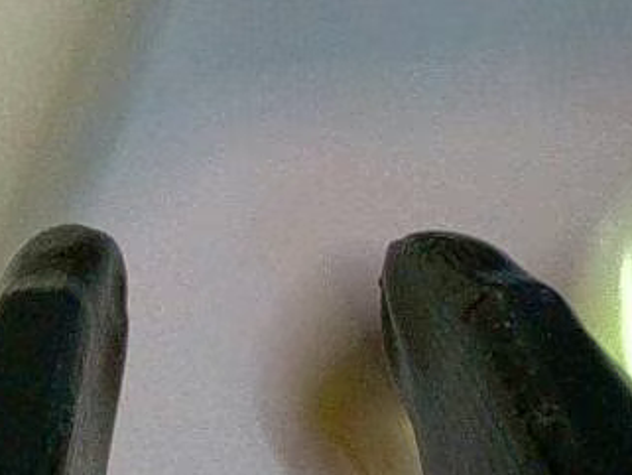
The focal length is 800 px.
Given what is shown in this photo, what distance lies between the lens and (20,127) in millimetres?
305

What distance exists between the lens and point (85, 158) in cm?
35.6

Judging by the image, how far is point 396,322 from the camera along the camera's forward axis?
0.10m

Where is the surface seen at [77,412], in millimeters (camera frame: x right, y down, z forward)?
(-19, 14, 64)

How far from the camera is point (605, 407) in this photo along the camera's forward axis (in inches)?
2.66

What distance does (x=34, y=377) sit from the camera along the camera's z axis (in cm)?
6.4

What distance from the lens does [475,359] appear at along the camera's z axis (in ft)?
0.24

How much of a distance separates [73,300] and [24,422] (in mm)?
16

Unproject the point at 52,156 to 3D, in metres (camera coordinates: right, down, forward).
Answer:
(-0.112, -0.034, 0.327)

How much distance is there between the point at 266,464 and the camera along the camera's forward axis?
0.22 m

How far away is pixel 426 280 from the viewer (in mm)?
89

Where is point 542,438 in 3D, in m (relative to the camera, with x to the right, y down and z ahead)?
(0.017, 0.015, 0.065)

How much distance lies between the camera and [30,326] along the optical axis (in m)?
0.07
